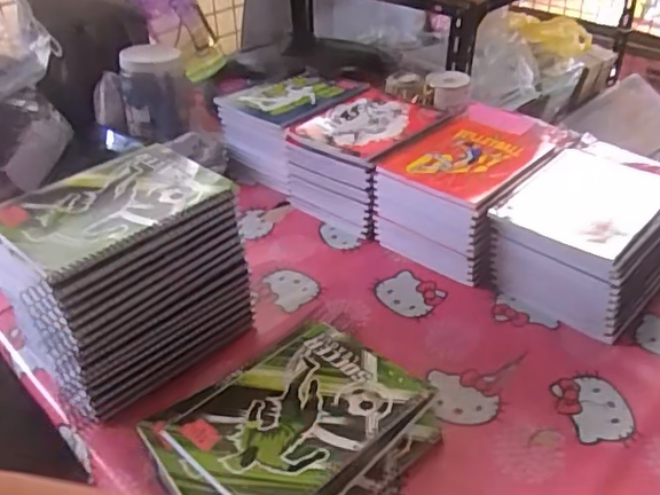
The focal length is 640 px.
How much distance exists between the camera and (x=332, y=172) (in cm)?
86.3

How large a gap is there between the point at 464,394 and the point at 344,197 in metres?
0.332

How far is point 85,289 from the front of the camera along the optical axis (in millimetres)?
564

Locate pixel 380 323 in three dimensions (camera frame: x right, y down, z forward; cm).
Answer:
(5.9, 8.8, 74.0)

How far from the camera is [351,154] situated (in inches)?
32.86

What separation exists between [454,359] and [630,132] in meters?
1.310

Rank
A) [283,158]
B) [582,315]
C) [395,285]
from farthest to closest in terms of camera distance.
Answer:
[283,158], [395,285], [582,315]

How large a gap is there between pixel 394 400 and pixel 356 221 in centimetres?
32.7

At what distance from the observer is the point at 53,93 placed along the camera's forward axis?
1068mm

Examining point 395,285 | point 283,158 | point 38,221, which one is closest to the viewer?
point 38,221

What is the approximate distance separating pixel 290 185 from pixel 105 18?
43.4cm

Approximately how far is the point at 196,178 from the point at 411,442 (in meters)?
0.335

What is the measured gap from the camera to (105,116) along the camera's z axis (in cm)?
107.7

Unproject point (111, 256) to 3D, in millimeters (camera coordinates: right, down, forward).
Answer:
(-191, 8, 575)

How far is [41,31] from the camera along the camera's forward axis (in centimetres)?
97.1

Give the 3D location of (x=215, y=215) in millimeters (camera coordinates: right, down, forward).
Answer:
(-112, -31, 643)

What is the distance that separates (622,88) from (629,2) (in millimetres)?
233

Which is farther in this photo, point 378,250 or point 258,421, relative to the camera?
point 378,250

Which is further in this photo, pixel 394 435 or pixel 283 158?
pixel 283 158

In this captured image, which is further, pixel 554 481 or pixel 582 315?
pixel 582 315

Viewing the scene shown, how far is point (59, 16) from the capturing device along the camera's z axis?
3.352 feet

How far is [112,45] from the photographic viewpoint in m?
1.051

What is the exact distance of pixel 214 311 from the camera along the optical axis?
0.702 meters
